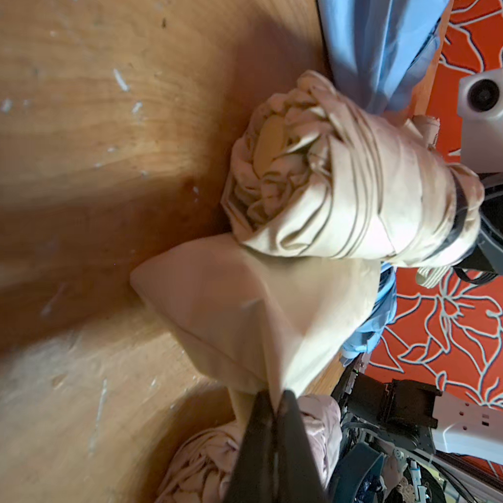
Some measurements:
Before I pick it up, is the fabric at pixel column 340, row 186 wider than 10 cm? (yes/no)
No.
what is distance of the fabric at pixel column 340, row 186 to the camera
10.9 cm.
